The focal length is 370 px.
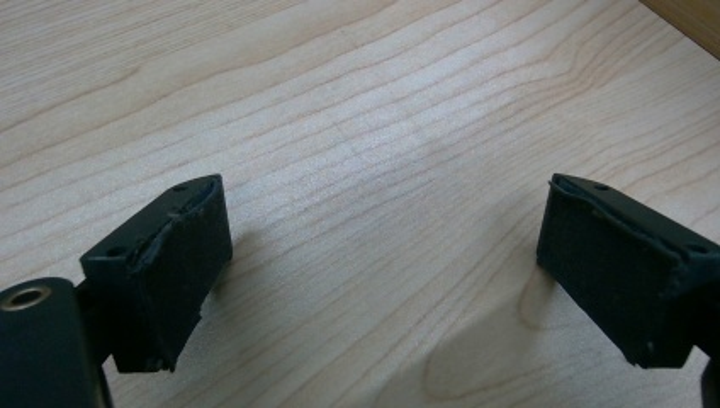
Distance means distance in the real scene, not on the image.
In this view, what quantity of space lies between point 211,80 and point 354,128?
0.168ft

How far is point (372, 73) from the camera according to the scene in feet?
0.41

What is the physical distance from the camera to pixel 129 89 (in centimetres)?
12.0

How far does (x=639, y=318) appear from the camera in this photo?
0.06 m

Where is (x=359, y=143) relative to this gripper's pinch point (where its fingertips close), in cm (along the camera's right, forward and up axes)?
(-1.0, 0.1, 2.0)

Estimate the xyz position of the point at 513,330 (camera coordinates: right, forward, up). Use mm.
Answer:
(38, 91, -31)

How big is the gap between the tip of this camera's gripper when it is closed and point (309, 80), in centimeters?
5.2

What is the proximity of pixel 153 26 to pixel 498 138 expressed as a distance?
0.415 feet

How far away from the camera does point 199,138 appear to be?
0.372ft

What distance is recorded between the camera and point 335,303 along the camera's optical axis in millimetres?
94

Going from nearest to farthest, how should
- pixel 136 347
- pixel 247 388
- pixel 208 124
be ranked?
pixel 136 347
pixel 247 388
pixel 208 124

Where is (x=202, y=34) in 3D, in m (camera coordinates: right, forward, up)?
(-0.056, 0.131, 0.061)

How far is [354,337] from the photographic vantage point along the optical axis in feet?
0.30

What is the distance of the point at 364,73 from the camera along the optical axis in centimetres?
12.4

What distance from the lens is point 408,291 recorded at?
0.312ft

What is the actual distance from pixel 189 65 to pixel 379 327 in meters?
0.11

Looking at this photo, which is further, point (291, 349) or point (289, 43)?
point (289, 43)

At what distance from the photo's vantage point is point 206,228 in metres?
0.08

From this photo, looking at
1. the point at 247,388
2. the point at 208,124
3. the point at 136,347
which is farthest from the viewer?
the point at 208,124

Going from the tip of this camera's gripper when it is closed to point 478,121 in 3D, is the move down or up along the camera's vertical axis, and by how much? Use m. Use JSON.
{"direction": "up", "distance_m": 0.028}

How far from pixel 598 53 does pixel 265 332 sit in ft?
0.47

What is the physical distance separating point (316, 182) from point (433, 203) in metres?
0.03

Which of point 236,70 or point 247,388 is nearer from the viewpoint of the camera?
point 247,388

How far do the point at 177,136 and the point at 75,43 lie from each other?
0.190ft

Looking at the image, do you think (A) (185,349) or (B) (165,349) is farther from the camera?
(A) (185,349)

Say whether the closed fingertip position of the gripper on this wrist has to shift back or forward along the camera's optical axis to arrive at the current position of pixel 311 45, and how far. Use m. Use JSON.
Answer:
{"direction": "forward", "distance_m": 0.018}

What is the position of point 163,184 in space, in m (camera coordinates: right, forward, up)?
(-0.057, 0.107, 0.006)
